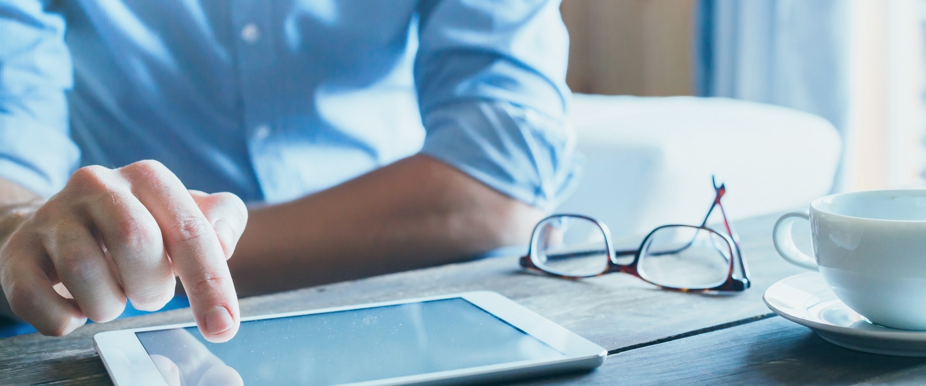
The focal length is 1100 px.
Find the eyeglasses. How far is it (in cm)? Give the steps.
Pixel: (649, 260)
Endpoints: (531, 247), (742, 258)
Apparent span = √((742 - 531)² + (258 - 247)²) = 211 px
Physical span ≈ 13.9 cm
Distance = focal length · physical span / apparent span = 1100 · 13.9 / 211 = 72.5 cm
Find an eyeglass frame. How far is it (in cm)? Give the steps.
Pixel: (637, 252)
Endpoints: (519, 259), (739, 250)
Apparent span = √((739 - 519)² + (259 - 250)²) = 220 px
Physical span ≈ 13.1 cm
Distance = focal length · physical span / apparent span = 1100 · 13.1 / 220 = 65.5 cm
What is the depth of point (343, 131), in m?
0.981
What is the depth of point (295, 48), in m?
0.947
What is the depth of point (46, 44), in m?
0.912
